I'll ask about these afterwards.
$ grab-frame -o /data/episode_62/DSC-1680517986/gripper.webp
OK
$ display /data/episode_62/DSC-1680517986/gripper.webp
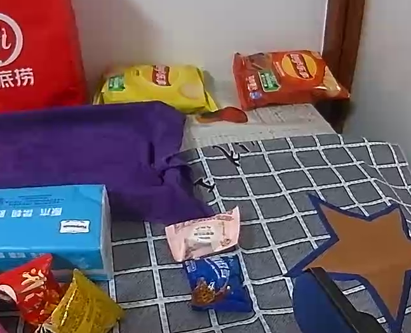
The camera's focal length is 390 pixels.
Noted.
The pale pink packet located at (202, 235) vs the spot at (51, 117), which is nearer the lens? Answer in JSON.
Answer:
{"result": "pale pink packet located at (202, 235)"}
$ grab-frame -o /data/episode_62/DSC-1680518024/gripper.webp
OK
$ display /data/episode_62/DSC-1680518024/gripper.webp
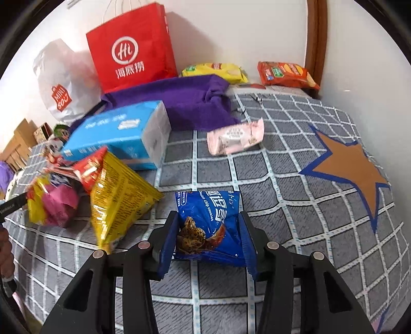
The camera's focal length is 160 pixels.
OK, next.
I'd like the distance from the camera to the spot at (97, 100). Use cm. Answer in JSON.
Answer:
{"result_cm": 38.5}
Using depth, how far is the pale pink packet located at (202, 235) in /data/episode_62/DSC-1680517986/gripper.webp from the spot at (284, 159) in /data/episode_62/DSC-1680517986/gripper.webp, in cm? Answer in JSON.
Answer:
{"result_cm": 19.1}
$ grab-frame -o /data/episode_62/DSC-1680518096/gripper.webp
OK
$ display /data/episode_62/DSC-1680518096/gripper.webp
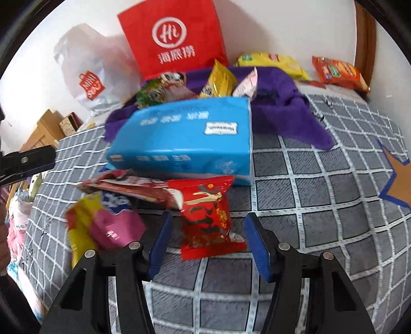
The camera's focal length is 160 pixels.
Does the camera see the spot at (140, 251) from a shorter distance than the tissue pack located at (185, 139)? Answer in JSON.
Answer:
{"result": true}
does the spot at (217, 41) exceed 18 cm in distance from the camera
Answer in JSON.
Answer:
{"result": true}
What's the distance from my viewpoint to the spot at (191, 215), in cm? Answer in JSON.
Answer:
{"result_cm": 11.6}
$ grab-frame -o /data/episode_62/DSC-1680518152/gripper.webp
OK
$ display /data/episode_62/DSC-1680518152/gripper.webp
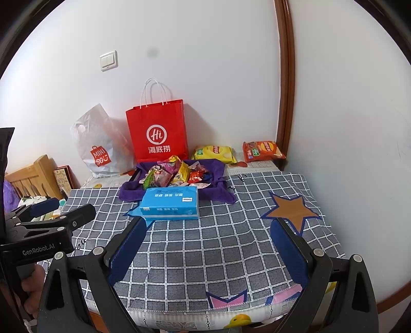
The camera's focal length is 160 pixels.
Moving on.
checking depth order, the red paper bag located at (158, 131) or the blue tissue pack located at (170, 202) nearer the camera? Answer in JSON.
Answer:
{"result": "blue tissue pack"}
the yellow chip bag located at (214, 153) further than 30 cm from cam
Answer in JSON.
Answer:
{"result": true}
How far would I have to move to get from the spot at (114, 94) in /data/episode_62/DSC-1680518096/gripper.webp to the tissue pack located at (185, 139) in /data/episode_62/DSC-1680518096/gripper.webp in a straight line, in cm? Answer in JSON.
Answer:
{"result_cm": 40.4}
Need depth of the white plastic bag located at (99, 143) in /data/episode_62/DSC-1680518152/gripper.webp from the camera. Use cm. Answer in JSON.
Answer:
{"result_cm": 53.3}
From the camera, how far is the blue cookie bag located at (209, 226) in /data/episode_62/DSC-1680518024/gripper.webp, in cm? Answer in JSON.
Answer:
{"result_cm": 10.7}
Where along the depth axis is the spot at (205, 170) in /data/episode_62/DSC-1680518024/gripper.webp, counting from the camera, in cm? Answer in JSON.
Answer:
{"result_cm": 17.9}
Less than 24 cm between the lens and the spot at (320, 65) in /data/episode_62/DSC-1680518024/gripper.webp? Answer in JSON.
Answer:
{"result": false}
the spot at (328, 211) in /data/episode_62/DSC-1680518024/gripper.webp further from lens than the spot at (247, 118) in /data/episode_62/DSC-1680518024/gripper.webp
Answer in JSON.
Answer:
{"result": false}
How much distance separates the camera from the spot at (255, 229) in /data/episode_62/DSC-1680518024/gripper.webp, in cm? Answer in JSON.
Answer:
{"result_cm": 9.1}
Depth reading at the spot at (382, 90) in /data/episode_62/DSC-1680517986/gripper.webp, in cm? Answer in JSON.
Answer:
{"result_cm": 62.9}
